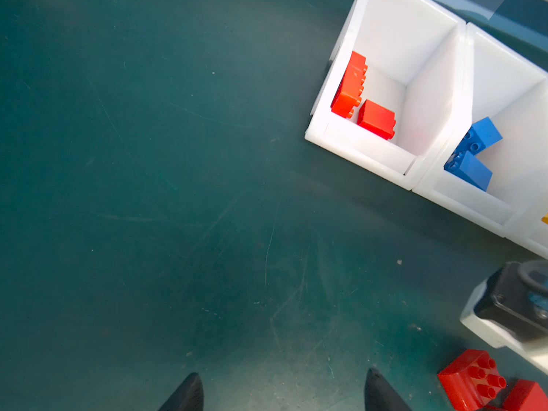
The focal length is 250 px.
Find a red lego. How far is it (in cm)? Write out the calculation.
Position in the image: (472, 381)
Edges: (449, 399), (495, 362)
Apparent span = √((495 - 449)² + (399 - 362)²) = 59 px
True span ≈ 5.2 cm
Depth = focal length · true span / apparent span = 250 · 5.2 / 59 = 22.0 cm
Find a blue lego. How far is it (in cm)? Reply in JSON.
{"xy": [462, 165], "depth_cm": 26.4}
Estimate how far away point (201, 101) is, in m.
0.242
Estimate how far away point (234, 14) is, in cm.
28.6
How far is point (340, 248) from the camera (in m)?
0.235
